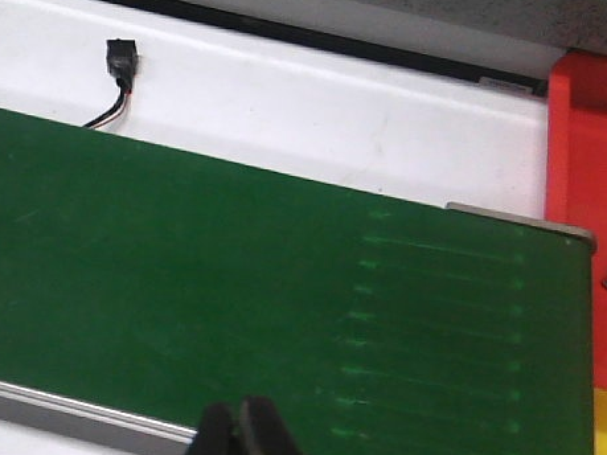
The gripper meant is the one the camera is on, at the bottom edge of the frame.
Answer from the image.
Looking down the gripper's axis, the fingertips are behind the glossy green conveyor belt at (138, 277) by 20.0 centimeters.
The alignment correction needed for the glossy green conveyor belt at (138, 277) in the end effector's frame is 5.2 centimeters left and 4.2 centimeters down.
